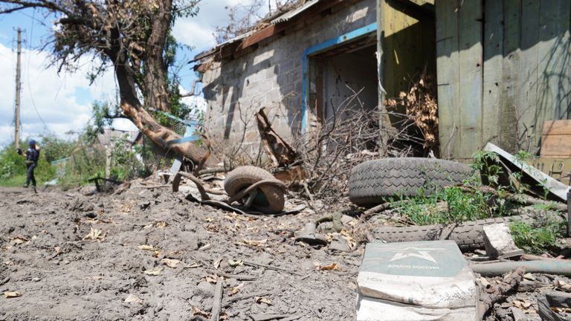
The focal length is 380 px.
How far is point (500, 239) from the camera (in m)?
2.62
